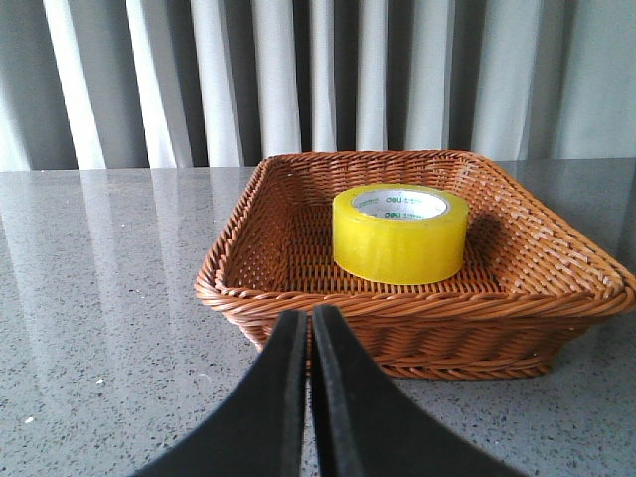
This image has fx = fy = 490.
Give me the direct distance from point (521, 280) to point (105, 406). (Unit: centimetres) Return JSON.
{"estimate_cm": 28.8}

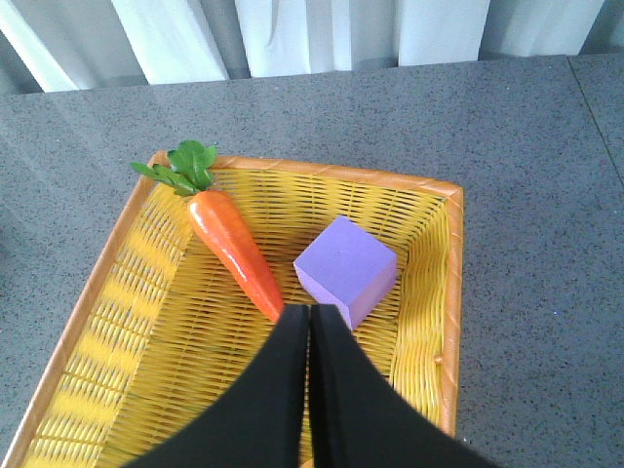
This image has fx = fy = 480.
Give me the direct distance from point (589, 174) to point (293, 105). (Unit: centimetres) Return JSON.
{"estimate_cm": 32.4}

